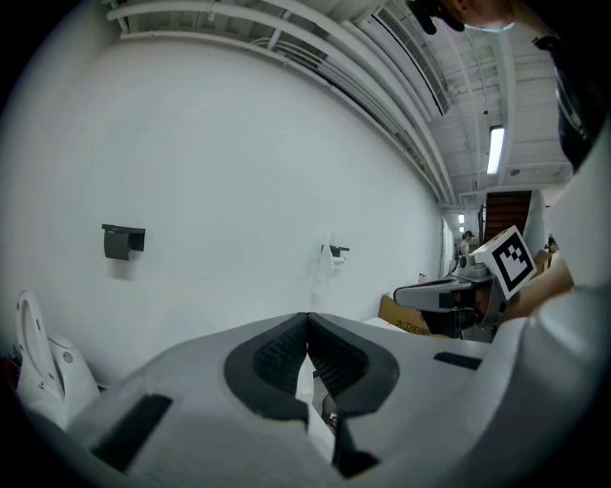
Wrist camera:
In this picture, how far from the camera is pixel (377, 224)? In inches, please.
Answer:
It's about 51.5 in away.
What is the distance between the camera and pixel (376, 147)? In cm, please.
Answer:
Its depth is about 133.7 cm.
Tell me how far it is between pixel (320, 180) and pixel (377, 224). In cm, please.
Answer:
~74.7 cm
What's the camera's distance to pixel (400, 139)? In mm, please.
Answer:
The depth is 1566 mm.
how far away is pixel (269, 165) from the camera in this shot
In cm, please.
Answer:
75.0 cm, roughly.
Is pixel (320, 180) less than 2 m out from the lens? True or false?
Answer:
True
